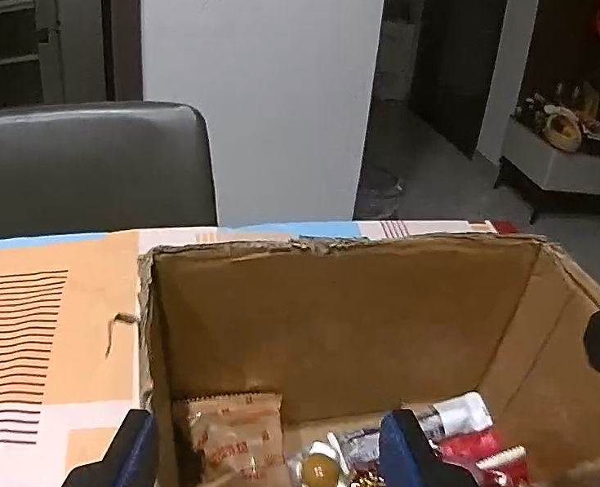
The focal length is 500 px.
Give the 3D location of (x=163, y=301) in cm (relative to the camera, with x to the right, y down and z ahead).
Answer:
(-6.7, 2.8, 24.0)

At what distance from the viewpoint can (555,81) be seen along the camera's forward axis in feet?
7.297

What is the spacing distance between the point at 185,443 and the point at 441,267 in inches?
6.93

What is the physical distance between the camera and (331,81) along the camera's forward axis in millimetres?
1271

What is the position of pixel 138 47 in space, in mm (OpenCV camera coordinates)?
(-379, -480, 1104)

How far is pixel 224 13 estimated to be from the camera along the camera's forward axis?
1108 mm

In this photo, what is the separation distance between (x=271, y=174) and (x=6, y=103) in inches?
94.76

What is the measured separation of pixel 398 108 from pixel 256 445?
3408 mm

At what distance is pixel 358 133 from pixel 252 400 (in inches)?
46.45

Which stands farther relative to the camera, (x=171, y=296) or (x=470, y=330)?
(x=470, y=330)

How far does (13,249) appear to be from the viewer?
468 millimetres

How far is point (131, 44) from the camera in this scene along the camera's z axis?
1096 millimetres

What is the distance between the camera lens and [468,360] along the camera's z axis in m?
0.325

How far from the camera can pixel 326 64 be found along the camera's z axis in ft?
4.068

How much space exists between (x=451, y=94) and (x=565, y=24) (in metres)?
0.969

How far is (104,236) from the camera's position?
0.499 meters

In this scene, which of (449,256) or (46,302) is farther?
(46,302)

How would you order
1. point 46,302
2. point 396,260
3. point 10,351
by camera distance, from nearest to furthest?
point 396,260 → point 10,351 → point 46,302

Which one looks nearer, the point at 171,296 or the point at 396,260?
the point at 171,296

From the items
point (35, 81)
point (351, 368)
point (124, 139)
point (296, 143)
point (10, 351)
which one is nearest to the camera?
point (351, 368)

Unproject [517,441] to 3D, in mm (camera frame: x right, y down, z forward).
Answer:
(150, 130, 299)

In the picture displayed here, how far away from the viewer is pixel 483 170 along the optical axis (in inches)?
103.64

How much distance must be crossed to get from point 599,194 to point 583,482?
2476mm
